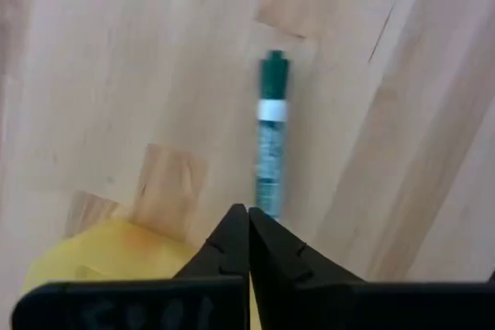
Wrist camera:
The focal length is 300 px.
axial distance tip to the green marker	0.085 m
the green marker up/down offset (gripper frame)	up by 0.009 m
sideways move to the green marker	right by 0.020 m
